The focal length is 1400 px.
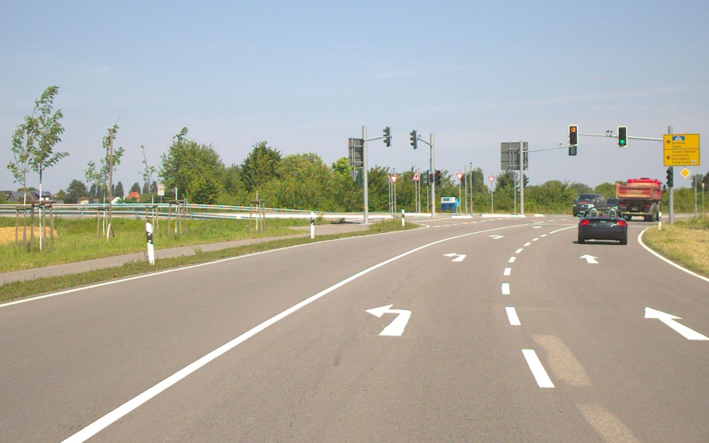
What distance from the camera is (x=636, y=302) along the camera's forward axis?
2173 cm

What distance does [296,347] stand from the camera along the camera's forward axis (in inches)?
572

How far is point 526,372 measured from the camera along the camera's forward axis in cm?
1262

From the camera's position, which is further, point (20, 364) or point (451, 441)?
point (20, 364)

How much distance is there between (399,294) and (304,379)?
11355 mm

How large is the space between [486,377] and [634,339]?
3991 mm

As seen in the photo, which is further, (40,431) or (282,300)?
(282,300)

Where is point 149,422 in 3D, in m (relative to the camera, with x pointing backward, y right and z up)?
(-9.48, -1.39, -1.35)

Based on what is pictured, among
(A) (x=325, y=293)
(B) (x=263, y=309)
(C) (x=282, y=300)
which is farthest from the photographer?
(A) (x=325, y=293)

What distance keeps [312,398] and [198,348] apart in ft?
12.2

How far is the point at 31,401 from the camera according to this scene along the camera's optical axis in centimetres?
1047

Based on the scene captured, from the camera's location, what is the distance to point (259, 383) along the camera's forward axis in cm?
1168

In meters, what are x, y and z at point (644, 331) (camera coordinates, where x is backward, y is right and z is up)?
(-16.96, 3.50, -1.32)

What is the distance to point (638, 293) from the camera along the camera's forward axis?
78.6 feet

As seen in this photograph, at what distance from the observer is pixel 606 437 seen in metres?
9.15

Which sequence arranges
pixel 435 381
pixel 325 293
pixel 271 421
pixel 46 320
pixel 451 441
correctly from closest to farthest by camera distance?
1. pixel 451 441
2. pixel 271 421
3. pixel 435 381
4. pixel 46 320
5. pixel 325 293

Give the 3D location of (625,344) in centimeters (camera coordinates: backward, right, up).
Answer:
(-1531, 295, -133)

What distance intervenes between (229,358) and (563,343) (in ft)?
12.8

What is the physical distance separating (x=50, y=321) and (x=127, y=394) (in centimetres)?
656

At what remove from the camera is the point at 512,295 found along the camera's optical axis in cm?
2294

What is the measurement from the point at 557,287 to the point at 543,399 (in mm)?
14517

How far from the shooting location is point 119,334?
1560 centimetres

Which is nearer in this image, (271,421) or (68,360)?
(271,421)
